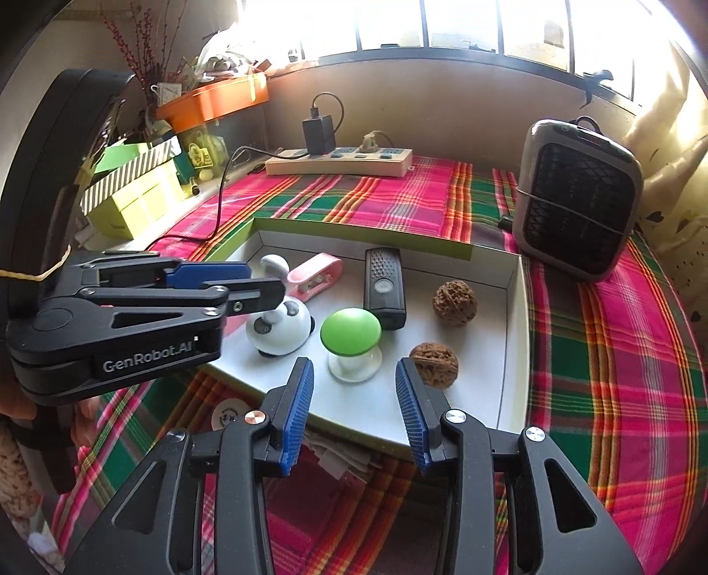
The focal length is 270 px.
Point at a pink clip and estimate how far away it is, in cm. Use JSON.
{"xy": [315, 272], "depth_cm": 19.4}
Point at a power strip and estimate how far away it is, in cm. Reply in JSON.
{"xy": [339, 162], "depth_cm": 38.6}
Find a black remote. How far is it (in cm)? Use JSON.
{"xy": [384, 288], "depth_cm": 17.7}
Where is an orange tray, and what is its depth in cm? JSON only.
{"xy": [213, 102], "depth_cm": 37.5}
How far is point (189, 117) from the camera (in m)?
0.399
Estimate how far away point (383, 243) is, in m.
0.212
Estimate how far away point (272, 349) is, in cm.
16.9
